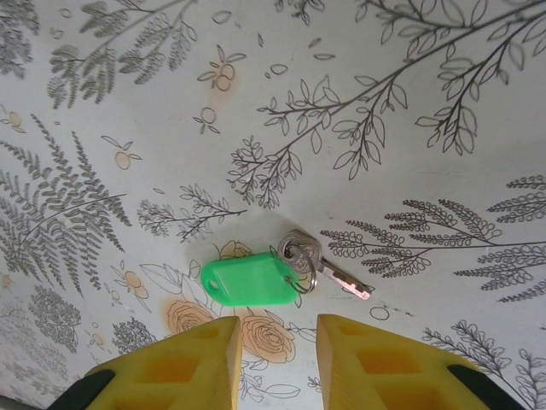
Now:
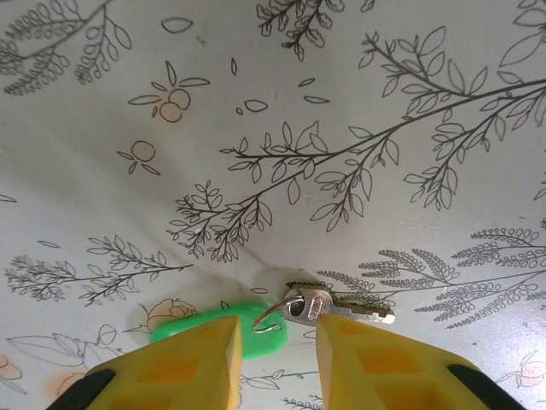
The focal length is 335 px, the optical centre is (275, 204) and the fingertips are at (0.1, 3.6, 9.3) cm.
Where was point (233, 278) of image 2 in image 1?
[277, 224]
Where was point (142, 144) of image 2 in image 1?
[207, 110]
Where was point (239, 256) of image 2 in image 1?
[279, 203]
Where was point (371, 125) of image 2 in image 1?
[375, 73]
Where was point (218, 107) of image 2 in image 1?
[253, 74]
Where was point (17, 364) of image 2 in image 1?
[145, 286]
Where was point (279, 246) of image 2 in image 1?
[310, 194]
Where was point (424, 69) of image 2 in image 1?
[417, 10]
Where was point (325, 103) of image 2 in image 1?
[331, 58]
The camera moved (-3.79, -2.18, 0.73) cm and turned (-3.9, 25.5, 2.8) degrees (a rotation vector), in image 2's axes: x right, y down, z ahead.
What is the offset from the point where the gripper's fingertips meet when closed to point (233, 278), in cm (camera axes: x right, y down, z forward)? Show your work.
Same point in image 1: (277, 224)
Lens distortion: small
With the camera's turn undone = (277, 224) rotated by (3.9, -25.5, -2.8) degrees = (118, 205)
Parallax in x = 118 - 233 = -115 px
Pixels from centre = 118 - 275 = -157 px
Depth = (focal length * move right - pixels from centre * move ahead) / parallax = (335 * (-3.79) - (-157) * 0.73) / (-115) = (-1269.65 - (-114.61)) / (-115) = -1155.04 / (-115) = 10.0 cm
Right of the camera = (x - centre x) * depth / focal length = (233 - 275) * 10.0 / 335 = -1.3 cm
Down from the camera = (y - centre y) * depth / focal length = (278 - 204) * 10.0 / 335 = 2.2 cm
From the fingertips = (right, down, depth) - fingertips = (-1.3, 2.2, 10.0) - (0.1, 3.6, 9.3) = (-1.4, -1.4, 0.7) cm
Would closing now pinch that exact spot? maybe
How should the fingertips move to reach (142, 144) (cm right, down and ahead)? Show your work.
Same point in image 1: (207, 110)
Lens distortion: small
With the camera's turn undone = (207, 110) rotated by (3.9, -25.5, -2.8) degrees = (11, 68)
Parallax in x = 11 - 142 = -131 px
Pixels from centre = 11 - 275 = -264 px
Depth = (focal length * move right - pixels from centre * move ahead) / parallax = (335 * (-3.79) - (-264) * 0.73) / (-131) = (-1269.65 - (-192.72)) / (-131) = -1076.93 / (-131) = 8.2 cm
Right of the camera = (x - centre x) * depth / focal length = (142 - 275) * 8.2 / 335 = -3.3 cm
Down from the camera = (y - centre y) * depth / focal length = (144 - 204) * 8.2 / 335 = -1.5 cm
From the fingertips = (right, down, depth) - fingertips = (-3.3, -1.5, 8.2) - (0.1, 3.6, 9.3) = (-3.4, -5.1, -1.1) cm
Would closing now pinch that exact spot? no
